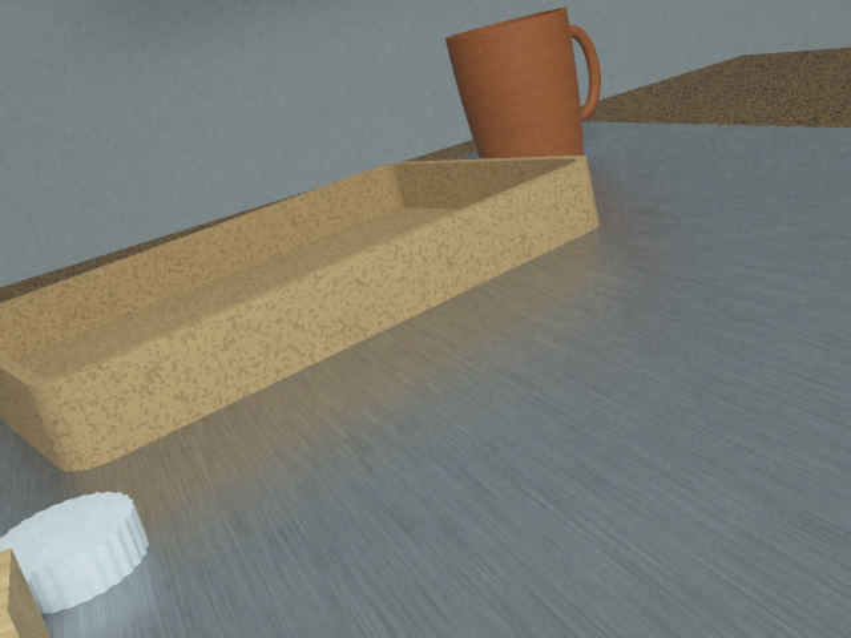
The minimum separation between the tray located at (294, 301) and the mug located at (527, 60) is 75 mm.
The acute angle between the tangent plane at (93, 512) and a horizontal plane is 0 deg.
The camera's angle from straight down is 72 deg.
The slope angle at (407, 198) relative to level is 90 deg.
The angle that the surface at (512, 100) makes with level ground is 86 deg.
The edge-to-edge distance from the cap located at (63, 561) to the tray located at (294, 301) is 61 mm.
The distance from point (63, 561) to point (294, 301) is 175 mm.
